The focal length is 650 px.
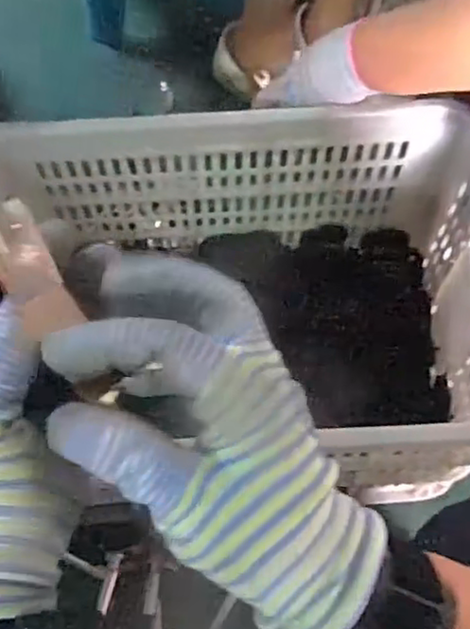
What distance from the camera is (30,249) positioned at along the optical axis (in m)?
0.252

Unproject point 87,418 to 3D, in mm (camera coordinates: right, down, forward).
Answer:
(-52, 36, 226)

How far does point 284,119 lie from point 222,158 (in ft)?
0.258

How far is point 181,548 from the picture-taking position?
222 mm

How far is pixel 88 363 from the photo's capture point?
232mm

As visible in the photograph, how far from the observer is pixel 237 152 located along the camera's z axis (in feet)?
2.342

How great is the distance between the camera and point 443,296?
30.41 inches

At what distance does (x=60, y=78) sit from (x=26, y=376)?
1079mm

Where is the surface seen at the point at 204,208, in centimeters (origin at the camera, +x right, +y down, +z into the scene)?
(-3.6, -12.6, 79.7)

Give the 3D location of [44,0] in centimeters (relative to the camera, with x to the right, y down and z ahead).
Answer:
(-32.9, -54.1, 118.1)

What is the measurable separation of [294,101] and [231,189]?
11.8 centimetres

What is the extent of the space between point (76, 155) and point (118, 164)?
45 mm

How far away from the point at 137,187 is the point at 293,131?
0.611 ft

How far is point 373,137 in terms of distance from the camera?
71.7cm

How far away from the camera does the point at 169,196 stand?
0.782m

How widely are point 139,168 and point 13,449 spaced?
53.5cm

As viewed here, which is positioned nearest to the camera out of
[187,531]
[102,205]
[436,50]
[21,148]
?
[187,531]

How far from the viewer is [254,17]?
990mm

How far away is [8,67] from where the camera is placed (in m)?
1.193

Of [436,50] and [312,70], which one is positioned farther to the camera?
[312,70]

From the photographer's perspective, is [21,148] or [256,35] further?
[256,35]

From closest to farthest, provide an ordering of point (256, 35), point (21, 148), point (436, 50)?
point (436, 50)
point (21, 148)
point (256, 35)

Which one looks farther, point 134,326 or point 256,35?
point 256,35
